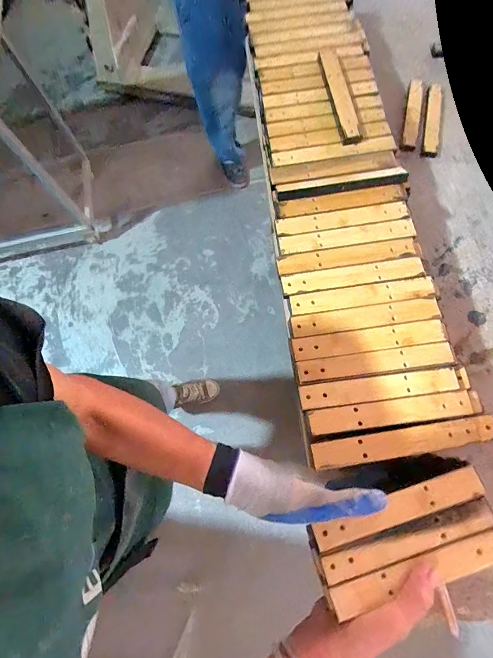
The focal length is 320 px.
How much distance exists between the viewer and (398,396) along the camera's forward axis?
36.7cm

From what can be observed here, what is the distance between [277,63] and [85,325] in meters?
1.409

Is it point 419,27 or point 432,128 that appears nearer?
point 432,128

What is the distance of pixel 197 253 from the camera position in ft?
5.264

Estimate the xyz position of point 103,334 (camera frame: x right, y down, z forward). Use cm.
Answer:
(-69.6, 2.5, 155.5)

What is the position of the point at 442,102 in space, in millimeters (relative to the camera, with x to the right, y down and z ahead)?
(421, -488, 689)

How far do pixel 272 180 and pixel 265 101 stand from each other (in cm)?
15.3

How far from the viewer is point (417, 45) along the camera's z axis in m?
0.761

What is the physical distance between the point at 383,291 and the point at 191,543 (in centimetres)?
123.3

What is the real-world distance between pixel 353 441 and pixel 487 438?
0.484 ft

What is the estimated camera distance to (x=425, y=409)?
36.0 centimetres

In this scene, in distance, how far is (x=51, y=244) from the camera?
1.671 m

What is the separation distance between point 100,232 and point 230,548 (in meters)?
1.576

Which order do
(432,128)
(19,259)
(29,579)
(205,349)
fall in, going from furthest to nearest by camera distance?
(19,259) > (205,349) > (432,128) > (29,579)

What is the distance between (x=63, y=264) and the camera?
1.738 meters

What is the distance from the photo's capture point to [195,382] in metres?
1.297

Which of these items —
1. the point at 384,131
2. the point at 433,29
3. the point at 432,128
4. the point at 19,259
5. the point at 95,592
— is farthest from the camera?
the point at 19,259

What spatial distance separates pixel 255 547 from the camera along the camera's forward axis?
1166mm

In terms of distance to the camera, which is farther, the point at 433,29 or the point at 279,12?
the point at 433,29

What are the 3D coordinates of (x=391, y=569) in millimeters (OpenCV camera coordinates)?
(142, 237, 316)

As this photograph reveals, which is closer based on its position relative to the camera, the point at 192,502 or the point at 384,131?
the point at 384,131

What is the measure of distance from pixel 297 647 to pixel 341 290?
0.381 metres

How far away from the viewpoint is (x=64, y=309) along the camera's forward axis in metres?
1.644
